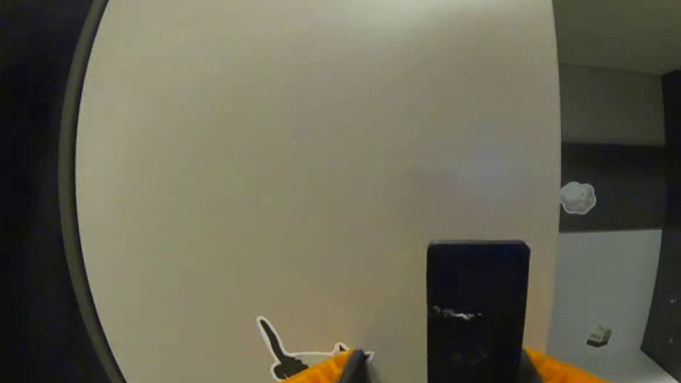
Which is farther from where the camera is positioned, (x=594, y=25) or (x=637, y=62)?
(x=637, y=62)

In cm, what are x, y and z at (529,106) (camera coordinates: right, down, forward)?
(6.7, -3.6, 11.9)

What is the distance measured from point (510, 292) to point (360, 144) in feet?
0.264

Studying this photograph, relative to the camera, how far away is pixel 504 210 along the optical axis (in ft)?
0.405

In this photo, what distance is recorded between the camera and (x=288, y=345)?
0.511 ft

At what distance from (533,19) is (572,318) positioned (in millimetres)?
389

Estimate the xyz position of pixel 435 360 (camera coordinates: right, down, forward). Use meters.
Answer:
(0.027, 0.061, 0.105)

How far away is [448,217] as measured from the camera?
13.0 centimetres

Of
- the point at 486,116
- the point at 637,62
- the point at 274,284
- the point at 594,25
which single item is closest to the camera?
the point at 486,116

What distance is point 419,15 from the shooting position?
130mm

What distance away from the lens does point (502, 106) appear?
0.122 m

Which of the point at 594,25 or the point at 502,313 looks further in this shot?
the point at 594,25

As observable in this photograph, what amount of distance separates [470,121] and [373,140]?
3.7 cm

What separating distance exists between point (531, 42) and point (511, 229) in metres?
0.082

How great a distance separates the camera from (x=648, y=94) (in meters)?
0.305

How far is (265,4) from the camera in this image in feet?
0.494

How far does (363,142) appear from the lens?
13.9 cm

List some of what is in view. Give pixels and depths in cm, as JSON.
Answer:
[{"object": "shelf", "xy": [648, 0], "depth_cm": 15.6}]
